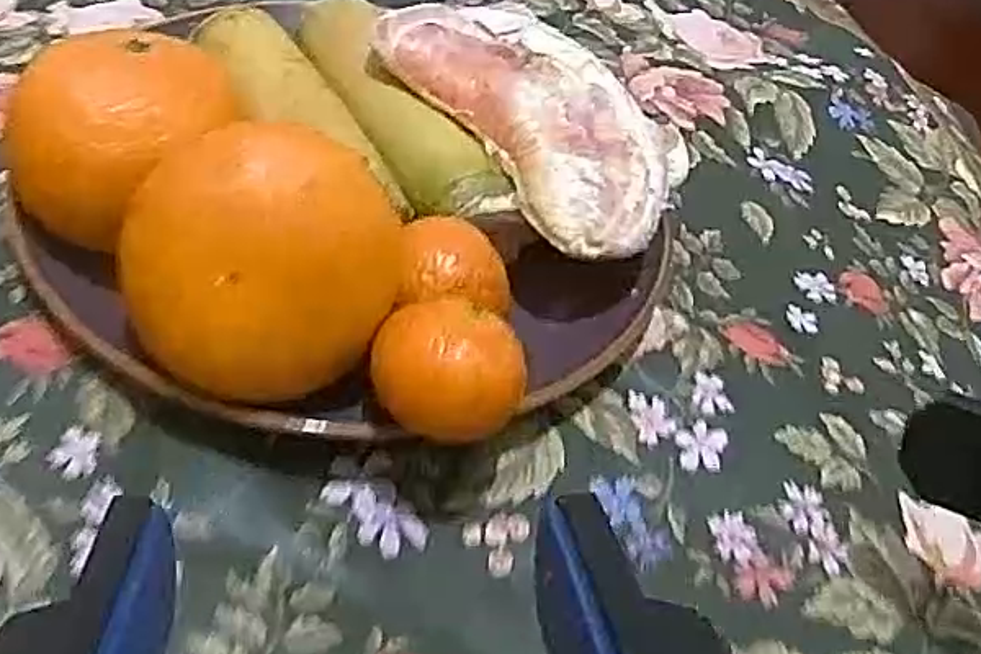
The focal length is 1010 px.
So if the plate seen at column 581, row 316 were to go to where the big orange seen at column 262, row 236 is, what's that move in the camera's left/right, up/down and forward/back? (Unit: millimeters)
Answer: 80 left, 20 up, 63 back
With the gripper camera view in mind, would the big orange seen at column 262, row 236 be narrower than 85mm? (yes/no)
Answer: yes
